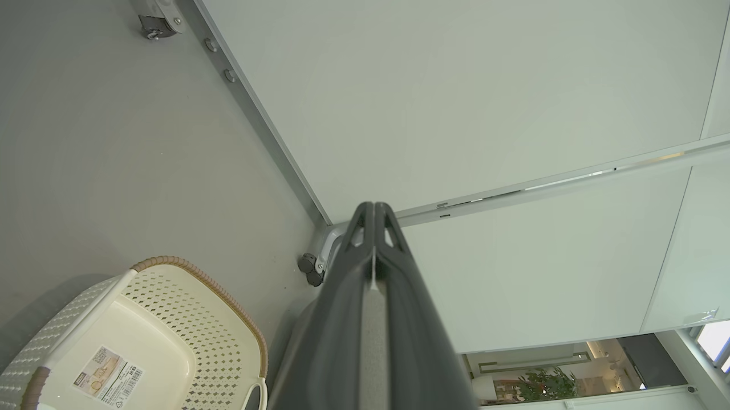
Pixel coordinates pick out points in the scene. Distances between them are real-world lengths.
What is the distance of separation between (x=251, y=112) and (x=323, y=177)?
0.294 metres

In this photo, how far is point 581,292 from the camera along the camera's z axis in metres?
1.113

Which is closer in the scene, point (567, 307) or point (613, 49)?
point (613, 49)

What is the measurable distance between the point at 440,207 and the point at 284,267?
539 mm

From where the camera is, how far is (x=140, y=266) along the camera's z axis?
1.093 feet

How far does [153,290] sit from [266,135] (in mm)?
573

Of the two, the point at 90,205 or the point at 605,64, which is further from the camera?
the point at 605,64

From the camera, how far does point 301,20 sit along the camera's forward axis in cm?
65.8

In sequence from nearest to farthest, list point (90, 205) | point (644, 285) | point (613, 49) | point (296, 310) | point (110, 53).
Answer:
point (90, 205), point (110, 53), point (613, 49), point (296, 310), point (644, 285)

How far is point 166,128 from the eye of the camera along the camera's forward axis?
57.5cm

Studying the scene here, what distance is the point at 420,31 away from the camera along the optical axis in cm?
64.7

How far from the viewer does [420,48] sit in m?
0.669

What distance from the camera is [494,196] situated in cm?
90.0

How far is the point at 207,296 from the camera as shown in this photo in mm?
433

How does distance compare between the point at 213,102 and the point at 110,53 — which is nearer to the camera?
the point at 110,53

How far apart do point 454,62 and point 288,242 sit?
69.4 centimetres

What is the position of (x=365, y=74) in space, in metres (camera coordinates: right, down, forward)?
(0.000, -0.314, 0.718)

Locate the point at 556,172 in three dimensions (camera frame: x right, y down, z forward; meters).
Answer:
(0.571, -0.069, 0.822)

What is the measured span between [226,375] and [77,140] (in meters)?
0.465

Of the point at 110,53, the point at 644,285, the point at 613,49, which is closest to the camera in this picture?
the point at 110,53

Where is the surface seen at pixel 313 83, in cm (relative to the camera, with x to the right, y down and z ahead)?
(-13.9, -30.1, 74.4)

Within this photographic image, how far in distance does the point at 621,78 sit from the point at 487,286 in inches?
32.53

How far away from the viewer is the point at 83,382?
1.150 ft
